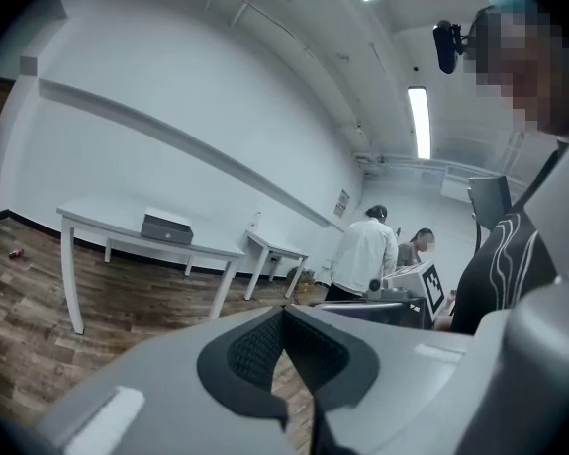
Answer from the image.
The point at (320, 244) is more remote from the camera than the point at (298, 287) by 0.5 m.
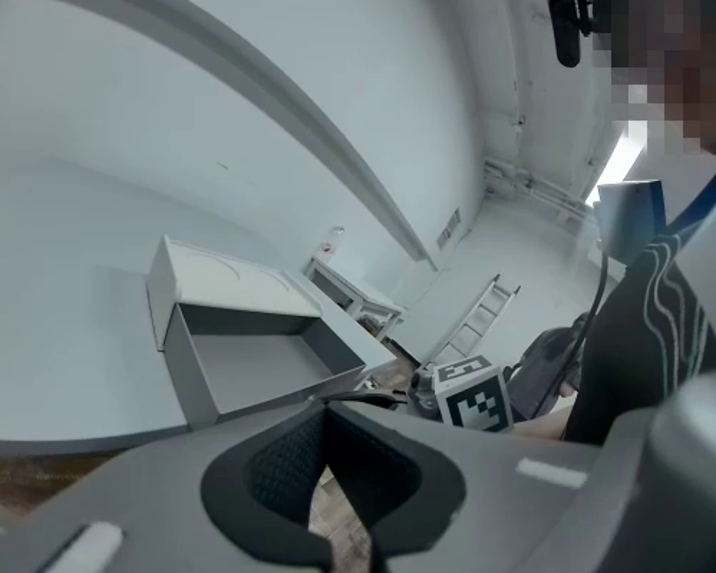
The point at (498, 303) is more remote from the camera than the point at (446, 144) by 1.1 m.
